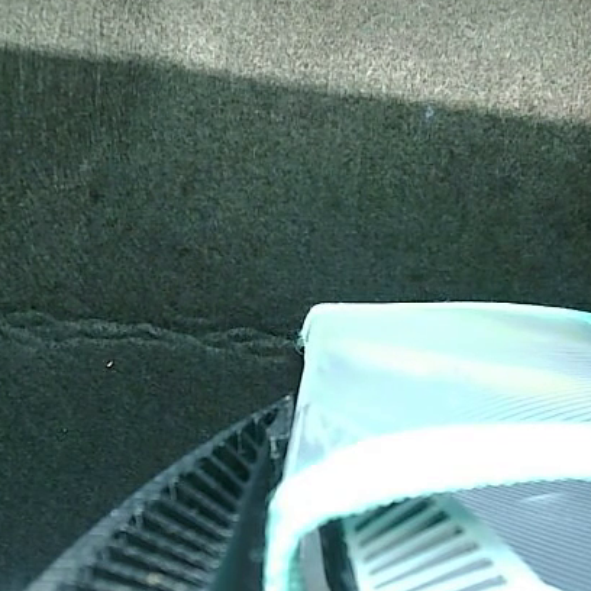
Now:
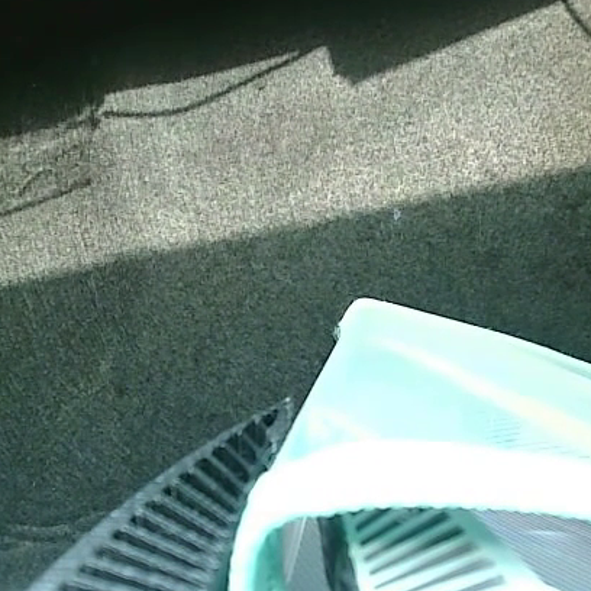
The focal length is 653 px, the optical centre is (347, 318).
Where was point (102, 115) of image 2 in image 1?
out of view
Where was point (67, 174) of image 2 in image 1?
out of view
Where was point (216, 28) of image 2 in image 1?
out of view
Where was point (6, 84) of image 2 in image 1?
out of view
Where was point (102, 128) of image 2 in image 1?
out of view
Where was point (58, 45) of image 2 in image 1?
out of view
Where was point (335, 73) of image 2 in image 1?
out of view
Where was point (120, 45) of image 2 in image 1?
out of view
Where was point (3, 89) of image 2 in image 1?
out of view
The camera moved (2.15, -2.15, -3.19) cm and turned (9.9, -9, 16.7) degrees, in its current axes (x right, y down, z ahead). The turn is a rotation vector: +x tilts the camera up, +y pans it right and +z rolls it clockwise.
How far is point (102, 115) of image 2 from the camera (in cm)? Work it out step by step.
Same point in image 1: out of view, so can't triangulate
Depth by eye ≈ 29.0 cm
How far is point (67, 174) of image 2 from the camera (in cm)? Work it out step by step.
Same point in image 1: out of view, so can't triangulate
Depth by eye ≈ 29.1 cm
